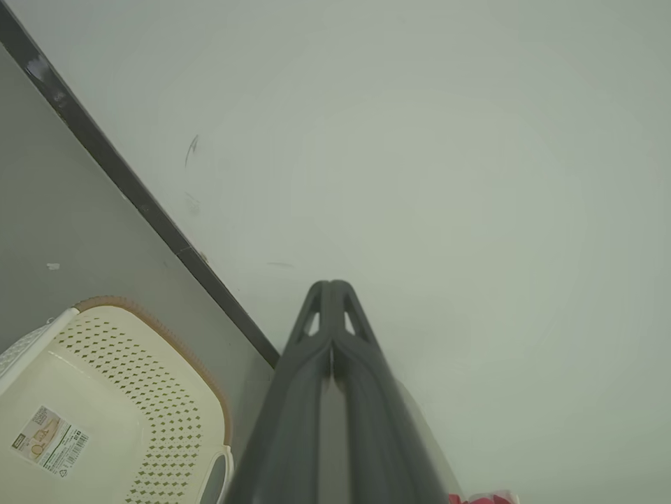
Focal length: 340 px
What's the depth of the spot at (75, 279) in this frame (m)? I'd estimate 0.468 m.
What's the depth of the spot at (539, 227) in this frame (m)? I'd estimate 0.545 m.
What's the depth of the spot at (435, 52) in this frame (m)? I'd estimate 0.406 m.
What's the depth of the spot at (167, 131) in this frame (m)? I'd estimate 0.512 m.
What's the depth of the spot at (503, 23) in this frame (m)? I'd estimate 0.369 m.
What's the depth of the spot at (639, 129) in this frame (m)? I'd estimate 0.415 m.
